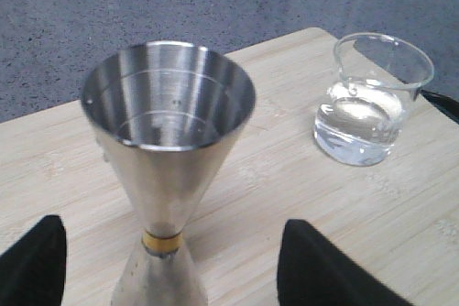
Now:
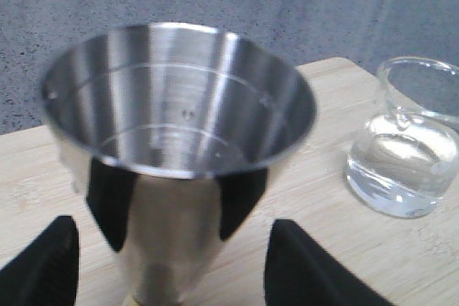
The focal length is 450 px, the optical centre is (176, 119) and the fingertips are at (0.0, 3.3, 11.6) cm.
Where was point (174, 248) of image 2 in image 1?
[172, 197]
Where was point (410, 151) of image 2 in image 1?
[366, 111]
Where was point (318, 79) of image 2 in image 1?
[295, 49]
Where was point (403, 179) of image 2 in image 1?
[361, 134]
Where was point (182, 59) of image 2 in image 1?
[171, 65]
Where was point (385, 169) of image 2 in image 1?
[345, 127]
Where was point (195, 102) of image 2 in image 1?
[181, 94]
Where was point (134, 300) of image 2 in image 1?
[147, 233]
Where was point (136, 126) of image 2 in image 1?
[141, 113]
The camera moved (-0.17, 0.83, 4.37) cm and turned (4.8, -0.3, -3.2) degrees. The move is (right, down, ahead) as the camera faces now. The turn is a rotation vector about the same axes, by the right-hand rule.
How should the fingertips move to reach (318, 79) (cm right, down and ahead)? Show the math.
In image 1: (295, 49)
Lens distortion: small
Corrected for the turn = (295, 49) rotated by (-4.8, 0.3, 3.2) degrees = (299, 94)
Disparity in x = 299 - 318 = -19 px
Pixels from centre = 299 - 176 = 123 px
Depth = (focal length * move right - pixels from centre * move ahead) / disparity = (450 * (-0.17) - 123 * 4.37) / (-19) = (-76.5 - 537.51) / (-19) = -614.01 / (-19) = 32.3 cm
Right of the camera = (x - centre x) * depth / focal length = (318 - 176) * 32.3 / 450 = 10.2 cm
Down from the camera = (y - centre y) * depth / focal length = (79 - 119) * 32.3 / 450 = -2.9 cm
From the fingertips = (right, down, depth) - fingertips = (10.2, -2.9, 32.3) - (0.0, 3.3, 11.6) = (10.2, -6.2, 20.7) cm
Between the fingers? no
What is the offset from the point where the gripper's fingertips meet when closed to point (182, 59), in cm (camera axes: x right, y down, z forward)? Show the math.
In image 1: (171, 65)
Lens distortion: small
Corrected for the turn = (171, 65) rotated by (-4.8, 0.3, 3.2) degrees = (175, 103)
Disparity in y = 103 - 59 = 44 px
Pixels from centre = 103 - 119 = -16 px
Depth = (focal length * move down - pixels from centre * move ahead) / disparity = (450 * 0.83 - (-16) * 4.37) / 44 = (373.5 - (-69.92)) / 44 = 443.42 / 44 = 10.1 cm
Right of the camera = (x - centre x) * depth / focal length = (182 - 176) * 10.1 / 450 = 0.1 cm
Down from the camera = (y - centre y) * depth / focal length = (59 - 119) * 10.1 / 450 = -1.3 cm
From the fingertips = (right, down, depth) - fingertips = (0.1, -1.3, 10.1) - (0.0, 3.3, 11.6) = (0.1, -4.6, -1.5) cm
Between the fingers? no
